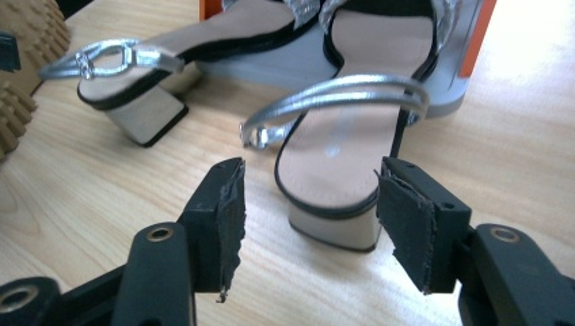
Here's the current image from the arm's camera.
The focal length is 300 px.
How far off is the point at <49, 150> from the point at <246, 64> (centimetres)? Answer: Approx. 19.4 centimetres
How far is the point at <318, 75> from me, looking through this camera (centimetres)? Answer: Approx. 23.1 centimetres
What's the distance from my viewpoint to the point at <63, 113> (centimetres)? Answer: Approx. 29.2 centimetres
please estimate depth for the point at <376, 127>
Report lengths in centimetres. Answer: Approx. 13.9 centimetres
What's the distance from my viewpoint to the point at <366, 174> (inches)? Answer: Approx. 4.9 inches
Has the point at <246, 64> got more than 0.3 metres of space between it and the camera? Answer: No
